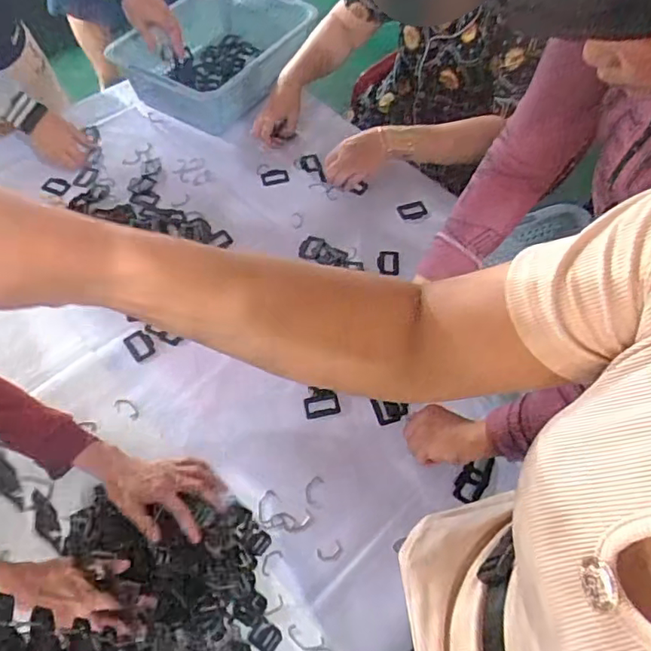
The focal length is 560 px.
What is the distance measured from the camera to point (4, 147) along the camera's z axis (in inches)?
43.91

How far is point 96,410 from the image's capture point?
0.831 metres

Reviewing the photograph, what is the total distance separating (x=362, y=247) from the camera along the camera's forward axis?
39.51 inches

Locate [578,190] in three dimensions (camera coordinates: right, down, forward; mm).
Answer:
(445, -238, 983)

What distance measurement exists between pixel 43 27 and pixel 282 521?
201.0 centimetres

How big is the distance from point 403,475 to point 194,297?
0.580m

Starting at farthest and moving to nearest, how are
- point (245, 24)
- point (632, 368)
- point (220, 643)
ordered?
point (245, 24), point (220, 643), point (632, 368)

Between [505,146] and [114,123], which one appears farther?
[114,123]

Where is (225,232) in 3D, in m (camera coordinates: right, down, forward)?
(-0.183, -0.171, 1.026)

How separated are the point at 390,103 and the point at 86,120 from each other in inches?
25.80

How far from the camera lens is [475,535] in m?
0.449

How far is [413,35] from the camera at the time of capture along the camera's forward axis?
1108mm

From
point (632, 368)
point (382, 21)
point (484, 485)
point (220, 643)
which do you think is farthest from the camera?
point (382, 21)

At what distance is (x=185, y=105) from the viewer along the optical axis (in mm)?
1120

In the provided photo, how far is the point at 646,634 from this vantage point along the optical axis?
0.651 feet

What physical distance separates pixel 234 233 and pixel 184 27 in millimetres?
612

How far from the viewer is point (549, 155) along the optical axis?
2.177 feet

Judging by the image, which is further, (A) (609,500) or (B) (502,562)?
(B) (502,562)

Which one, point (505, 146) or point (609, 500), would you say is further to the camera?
point (505, 146)

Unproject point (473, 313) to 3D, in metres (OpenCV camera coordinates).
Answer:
(0.084, -0.007, 0.317)

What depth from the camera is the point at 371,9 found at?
3.859 feet

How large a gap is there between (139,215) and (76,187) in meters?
0.160

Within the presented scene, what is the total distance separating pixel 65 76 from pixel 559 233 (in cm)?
211.3
